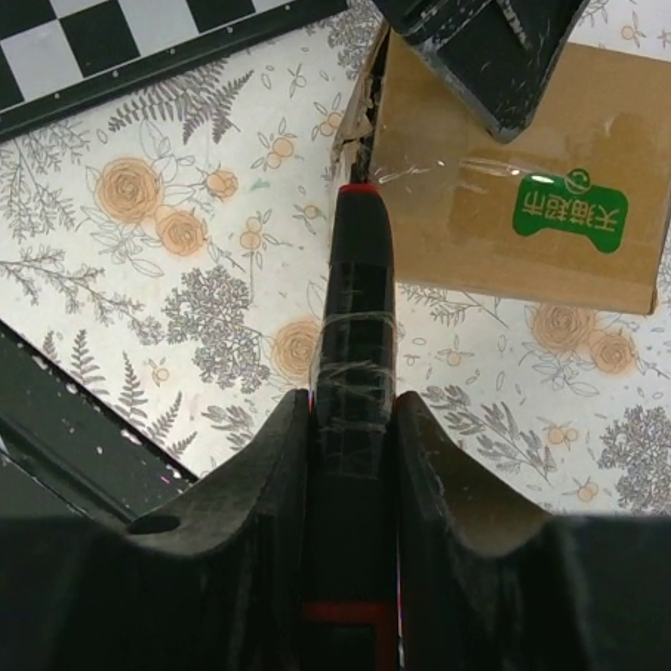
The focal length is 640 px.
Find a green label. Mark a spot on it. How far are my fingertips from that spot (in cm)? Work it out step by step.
Where the fingertips would meet: at (353, 401), depth ≈ 14.9 cm
Green label: at (579, 208), depth ≈ 23.4 cm
Ahead = object depth - fingertip depth = 23.4 - 14.9 = 8.5 cm
Right of the fingertips ≈ 8.2 cm
Down from the fingertips ≈ -6.0 cm
Straight-line distance = √(ahead² + right² + down²) = √(8.5² + 8.2² + (-6.0)²) = 13.2 cm
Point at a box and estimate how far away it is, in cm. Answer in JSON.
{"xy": [528, 218], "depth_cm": 23.3}
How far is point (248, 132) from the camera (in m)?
0.397
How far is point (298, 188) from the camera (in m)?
0.403
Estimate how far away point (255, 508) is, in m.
0.078
